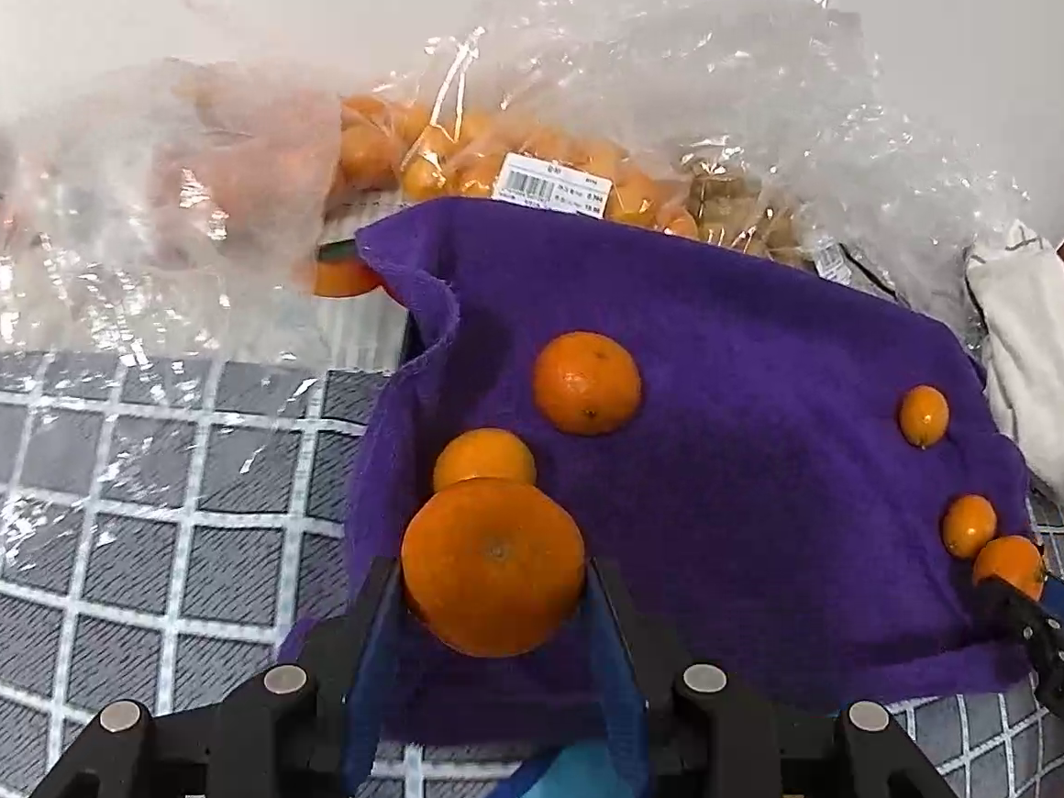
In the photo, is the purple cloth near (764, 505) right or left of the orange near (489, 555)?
Right
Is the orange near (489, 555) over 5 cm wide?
No
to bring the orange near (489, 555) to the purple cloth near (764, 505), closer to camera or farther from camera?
Farther
